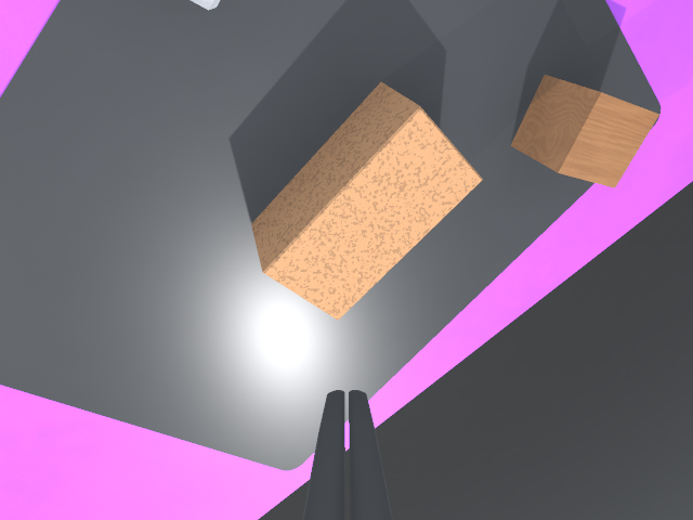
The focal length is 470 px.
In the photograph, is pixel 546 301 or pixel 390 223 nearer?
pixel 390 223

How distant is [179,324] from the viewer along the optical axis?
0.831 ft

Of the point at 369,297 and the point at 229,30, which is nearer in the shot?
the point at 229,30

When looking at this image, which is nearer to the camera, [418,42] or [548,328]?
[418,42]

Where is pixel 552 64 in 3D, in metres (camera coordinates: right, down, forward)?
(0.103, -0.097, 0.234)

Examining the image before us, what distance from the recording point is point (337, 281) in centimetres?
20.9

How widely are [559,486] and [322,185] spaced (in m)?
2.133

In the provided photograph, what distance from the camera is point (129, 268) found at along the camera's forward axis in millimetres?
229

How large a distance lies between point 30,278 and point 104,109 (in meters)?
0.089

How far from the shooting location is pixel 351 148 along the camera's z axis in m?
0.199

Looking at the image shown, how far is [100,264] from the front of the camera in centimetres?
22.4

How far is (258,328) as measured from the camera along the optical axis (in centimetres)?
26.9

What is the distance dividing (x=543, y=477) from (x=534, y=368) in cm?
66.5

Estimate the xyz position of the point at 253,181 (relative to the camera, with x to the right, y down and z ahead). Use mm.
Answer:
(-44, -37, 223)

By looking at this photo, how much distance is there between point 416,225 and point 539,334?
4.202 ft

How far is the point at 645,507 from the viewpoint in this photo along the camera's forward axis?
2276mm

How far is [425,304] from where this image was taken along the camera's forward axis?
296 mm
